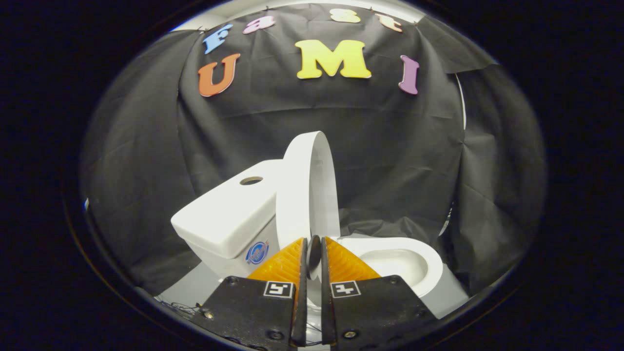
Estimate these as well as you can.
The camera is separated from the tank at (229, 214) by seventeen centimetres.
Depth comparison of point (215, 87) and the open bowl at (399, 263): the farther is point (215, 87).
The estimated depth of point (373, 84) from the camera is sixty-six centimetres.
From the viewpoint of this photo, point (366, 273) is eight centimetres away.
Of the two, point (382, 186) and point (378, 123), the farther is point (382, 186).
Measured from the camera, point (427, 257) is thirty-seven centimetres away.
